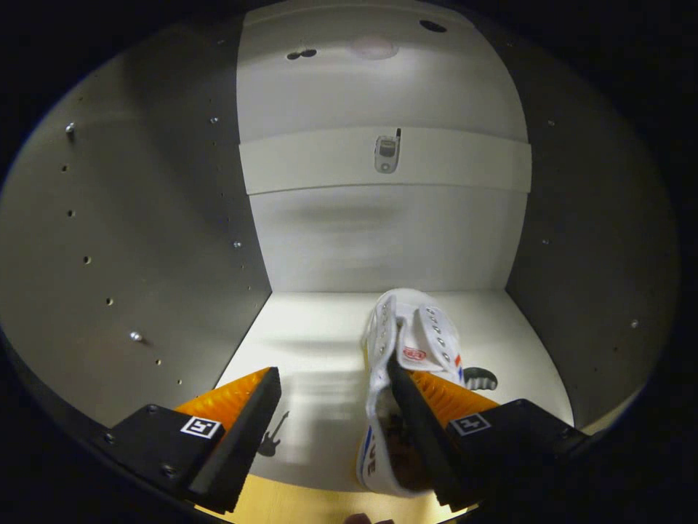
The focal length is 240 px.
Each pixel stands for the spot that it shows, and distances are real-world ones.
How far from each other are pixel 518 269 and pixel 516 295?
0.133 ft

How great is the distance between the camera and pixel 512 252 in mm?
267

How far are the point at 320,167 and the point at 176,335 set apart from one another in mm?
229

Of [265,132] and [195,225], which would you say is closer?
[195,225]

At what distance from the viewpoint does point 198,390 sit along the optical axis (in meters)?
0.144

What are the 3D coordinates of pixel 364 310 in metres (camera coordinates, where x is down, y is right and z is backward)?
(0.068, 0.020, -0.288)

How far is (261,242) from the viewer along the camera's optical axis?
0.290 metres

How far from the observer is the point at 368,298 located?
309 millimetres

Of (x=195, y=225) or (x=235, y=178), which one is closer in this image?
(x=195, y=225)

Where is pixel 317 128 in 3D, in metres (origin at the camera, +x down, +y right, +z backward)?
(-0.163, -0.032, -0.214)

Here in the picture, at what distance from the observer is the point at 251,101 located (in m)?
0.195

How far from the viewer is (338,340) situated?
241 millimetres

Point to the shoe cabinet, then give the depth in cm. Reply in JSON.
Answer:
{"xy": [376, 240], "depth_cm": 27.8}

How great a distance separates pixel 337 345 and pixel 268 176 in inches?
8.89

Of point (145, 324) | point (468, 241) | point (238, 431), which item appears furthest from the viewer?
point (468, 241)

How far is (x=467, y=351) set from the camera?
207 millimetres

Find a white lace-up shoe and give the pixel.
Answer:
[402,350]

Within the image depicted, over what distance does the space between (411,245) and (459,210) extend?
7.5 centimetres

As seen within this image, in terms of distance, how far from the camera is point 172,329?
0.134 meters
